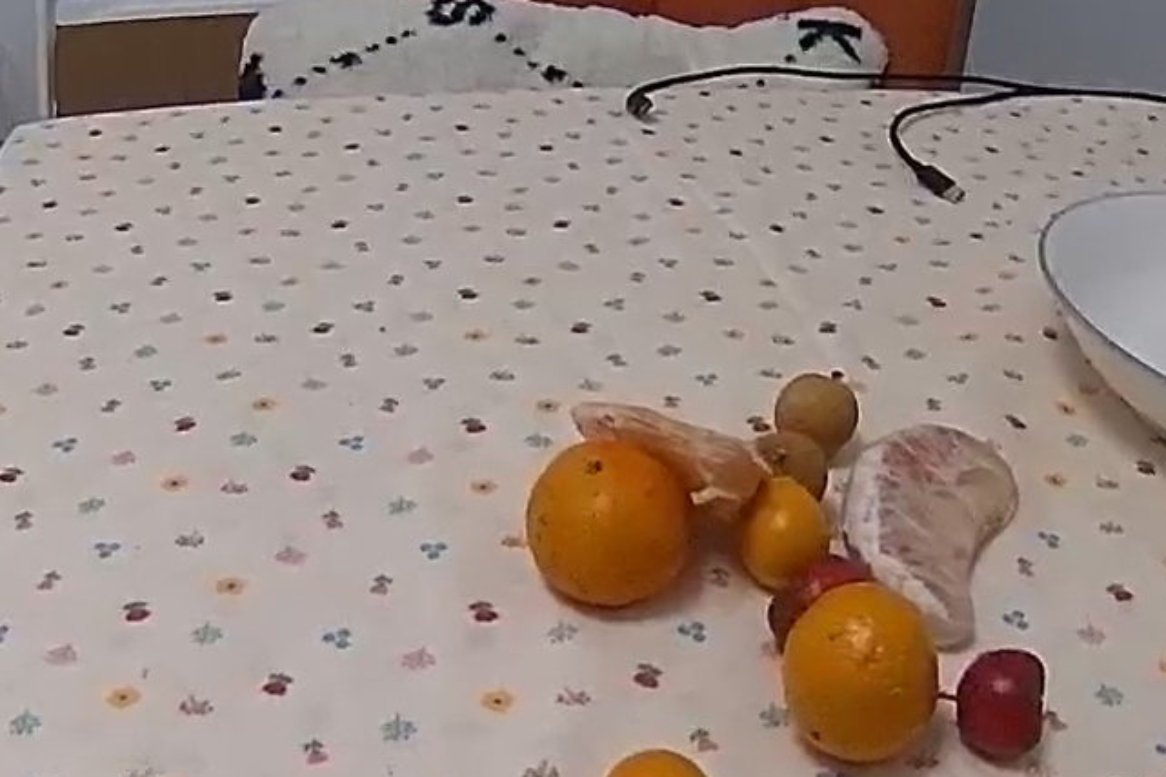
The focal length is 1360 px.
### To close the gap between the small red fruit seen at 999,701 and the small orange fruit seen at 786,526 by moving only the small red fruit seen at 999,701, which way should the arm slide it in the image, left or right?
Left

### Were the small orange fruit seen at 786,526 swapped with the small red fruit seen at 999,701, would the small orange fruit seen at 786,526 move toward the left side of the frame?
No

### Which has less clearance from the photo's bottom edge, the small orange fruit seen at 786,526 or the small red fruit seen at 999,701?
The small red fruit

